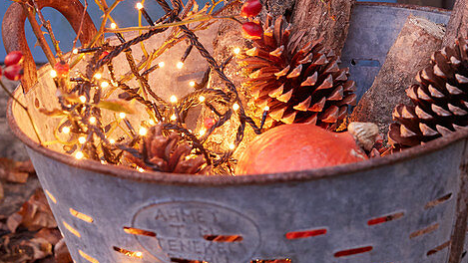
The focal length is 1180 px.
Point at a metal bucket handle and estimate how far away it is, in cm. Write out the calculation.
Position in the image: (41, 3)
Edges: (8, 51), (81, 2)
Apparent span = √((81 − 8)² + (51 − 2)²) = 88 px
Physical span ≈ 7.7 cm
Distance = focal length × physical span ÷ apparent span = 1180 × 7.7 ÷ 88 = 103.2 cm
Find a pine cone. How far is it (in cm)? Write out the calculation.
Position in the image: (297, 78)
Edges: (252, 44), (345, 116)
Apparent span = √((345 − 252)² + (116 − 44)²) = 118 px
Physical span ≈ 10.3 cm
Distance = focal length × physical span ÷ apparent span = 1180 × 10.3 ÷ 118 = 103.0 cm
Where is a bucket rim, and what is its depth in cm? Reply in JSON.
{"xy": [270, 177], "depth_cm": 80.9}
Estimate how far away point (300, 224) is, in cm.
83.2
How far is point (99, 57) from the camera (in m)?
0.967
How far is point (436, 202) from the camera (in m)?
0.868
